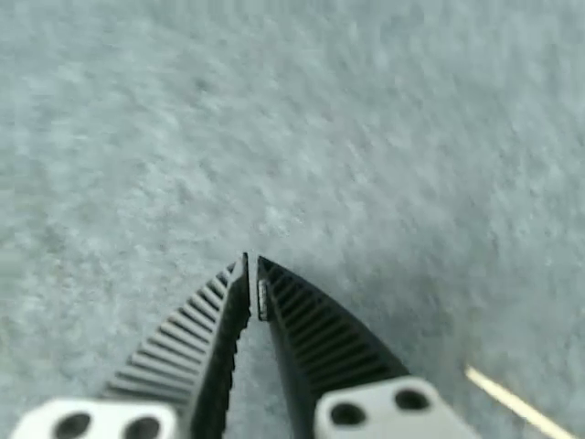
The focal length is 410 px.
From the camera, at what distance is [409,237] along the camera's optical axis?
156 mm

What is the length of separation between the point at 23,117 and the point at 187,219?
67 mm

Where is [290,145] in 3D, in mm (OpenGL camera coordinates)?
(-1, 28, -153)

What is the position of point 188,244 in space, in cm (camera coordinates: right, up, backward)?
(-3.6, -0.8, -14.6)

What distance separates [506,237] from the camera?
0.529 feet

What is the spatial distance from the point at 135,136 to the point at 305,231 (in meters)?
0.069

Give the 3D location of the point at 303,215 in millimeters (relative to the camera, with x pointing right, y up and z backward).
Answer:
(4, 2, -151)

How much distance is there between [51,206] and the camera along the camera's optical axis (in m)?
0.143

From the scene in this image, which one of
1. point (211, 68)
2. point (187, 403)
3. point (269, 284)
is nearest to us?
point (187, 403)

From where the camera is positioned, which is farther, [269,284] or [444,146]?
[444,146]

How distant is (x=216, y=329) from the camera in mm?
98

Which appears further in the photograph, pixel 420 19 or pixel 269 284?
pixel 420 19

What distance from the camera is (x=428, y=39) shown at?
0.163 meters

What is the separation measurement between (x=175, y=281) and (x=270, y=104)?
0.073 m

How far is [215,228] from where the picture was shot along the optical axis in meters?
0.148

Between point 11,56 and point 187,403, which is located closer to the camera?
point 187,403

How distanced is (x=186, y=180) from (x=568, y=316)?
6.05 inches

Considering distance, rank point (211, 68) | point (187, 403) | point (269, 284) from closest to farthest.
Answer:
point (187, 403) → point (269, 284) → point (211, 68)

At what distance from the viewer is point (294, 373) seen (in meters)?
0.088

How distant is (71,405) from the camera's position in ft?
0.238

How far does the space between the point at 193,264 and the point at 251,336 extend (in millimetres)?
32

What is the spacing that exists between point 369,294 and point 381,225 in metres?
0.026

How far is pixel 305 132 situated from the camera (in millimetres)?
154
